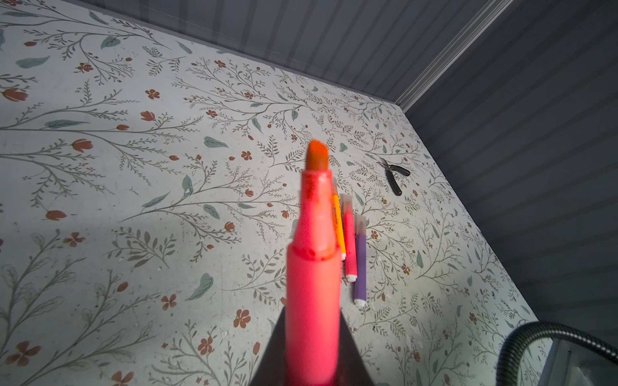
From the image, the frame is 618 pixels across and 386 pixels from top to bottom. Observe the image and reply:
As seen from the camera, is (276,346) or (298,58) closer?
(276,346)

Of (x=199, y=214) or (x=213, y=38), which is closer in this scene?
(x=199, y=214)

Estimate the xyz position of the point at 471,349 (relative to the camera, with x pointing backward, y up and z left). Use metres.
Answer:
(-0.354, -0.240, -0.265)

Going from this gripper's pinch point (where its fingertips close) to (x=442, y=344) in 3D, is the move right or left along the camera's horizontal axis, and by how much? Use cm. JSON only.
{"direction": "right", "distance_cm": 20.2}

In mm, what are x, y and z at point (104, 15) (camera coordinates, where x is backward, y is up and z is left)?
(-318, 244, 302)

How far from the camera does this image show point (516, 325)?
45.1 cm

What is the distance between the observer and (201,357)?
18.8 cm

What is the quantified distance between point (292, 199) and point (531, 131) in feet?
2.106

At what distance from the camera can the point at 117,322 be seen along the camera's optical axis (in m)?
0.174

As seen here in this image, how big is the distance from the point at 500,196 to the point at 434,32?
18.31 inches

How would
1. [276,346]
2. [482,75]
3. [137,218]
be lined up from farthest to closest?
[482,75], [137,218], [276,346]

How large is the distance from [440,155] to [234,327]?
76.1 cm

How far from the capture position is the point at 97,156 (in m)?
0.224

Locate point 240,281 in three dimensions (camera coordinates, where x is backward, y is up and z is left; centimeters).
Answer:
(-23.4, -8.9, 7.4)

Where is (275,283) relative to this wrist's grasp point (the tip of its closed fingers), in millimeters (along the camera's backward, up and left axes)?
(-157, -47, 39)

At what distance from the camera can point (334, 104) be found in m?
0.534

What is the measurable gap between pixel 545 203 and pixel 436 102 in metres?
0.395

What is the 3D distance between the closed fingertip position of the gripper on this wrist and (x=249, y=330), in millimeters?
156

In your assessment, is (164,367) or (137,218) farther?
(137,218)

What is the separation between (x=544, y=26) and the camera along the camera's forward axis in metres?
0.519

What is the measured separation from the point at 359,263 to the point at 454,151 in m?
0.583

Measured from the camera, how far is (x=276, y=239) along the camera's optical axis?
27.8cm

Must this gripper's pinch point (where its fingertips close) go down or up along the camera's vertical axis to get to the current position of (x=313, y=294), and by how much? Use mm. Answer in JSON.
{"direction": "up", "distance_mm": 28}

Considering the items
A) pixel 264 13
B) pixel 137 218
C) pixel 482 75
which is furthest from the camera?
pixel 482 75

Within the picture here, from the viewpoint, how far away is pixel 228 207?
0.267 m

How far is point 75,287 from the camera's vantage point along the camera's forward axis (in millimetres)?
172
